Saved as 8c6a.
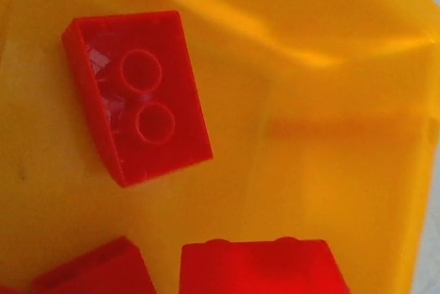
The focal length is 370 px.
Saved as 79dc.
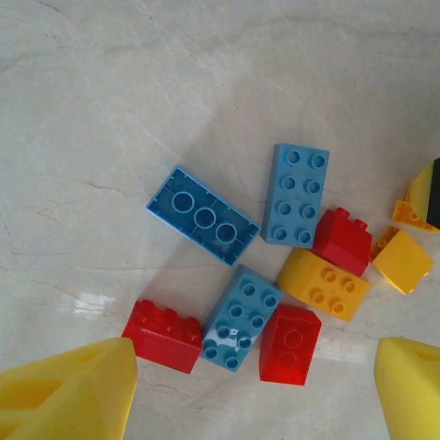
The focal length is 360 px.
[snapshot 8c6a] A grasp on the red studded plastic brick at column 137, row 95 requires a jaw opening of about 4 centimetres.
